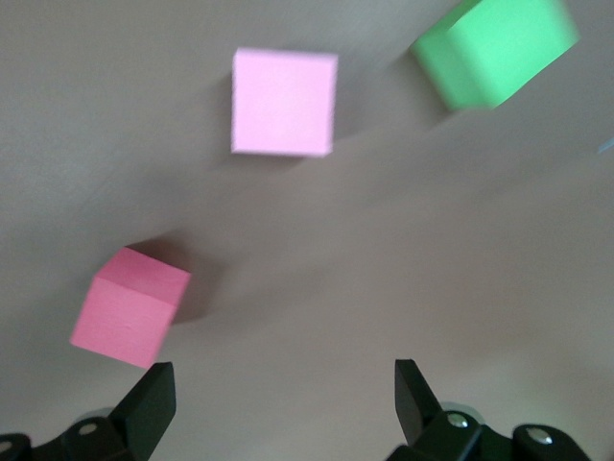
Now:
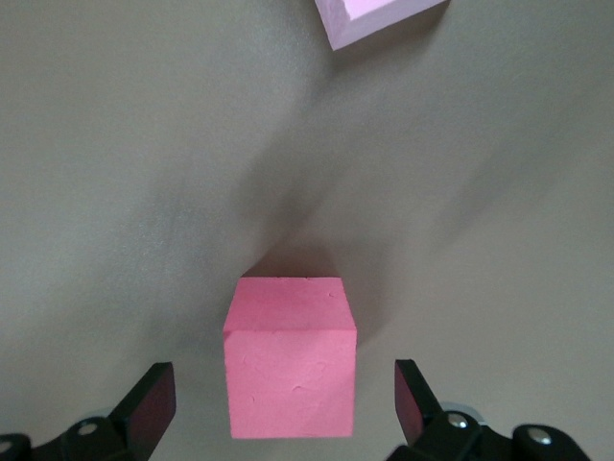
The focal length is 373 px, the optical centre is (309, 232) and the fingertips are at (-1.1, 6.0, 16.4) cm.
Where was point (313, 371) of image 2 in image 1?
[140, 320]
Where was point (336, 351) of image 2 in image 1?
[159, 314]
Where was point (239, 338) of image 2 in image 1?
[104, 284]
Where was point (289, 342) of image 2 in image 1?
[134, 298]
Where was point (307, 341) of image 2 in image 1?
[145, 302]
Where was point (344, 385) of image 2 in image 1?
[155, 336]
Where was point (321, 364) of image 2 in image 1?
[147, 318]
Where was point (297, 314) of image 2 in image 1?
[147, 284]
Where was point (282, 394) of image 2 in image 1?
[115, 327]
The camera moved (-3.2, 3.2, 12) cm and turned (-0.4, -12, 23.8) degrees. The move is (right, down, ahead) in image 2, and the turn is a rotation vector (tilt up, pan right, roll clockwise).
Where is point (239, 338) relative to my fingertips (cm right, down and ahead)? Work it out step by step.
Same point in image 1: (104, 284)
Lens distortion: small, but the shift is too small to rely on once the turn is undone
Estimated depth ≈ 15.2 cm
Right of the camera = (x - centre x) * depth / focal length = (239 - 309) * 15.2 / 373 = -2.9 cm
Down from the camera = (y - centre y) * depth / focal length = (338 - 232) * 15.2 / 373 = 4.3 cm
From the fingertips = (right, down, depth) - fingertips = (-2.9, 4.3, 15.2) - (-1.1, 6.0, 16.4) = (-1.8, -1.7, -1.2) cm
Would closing now pinch that exact spot? maybe
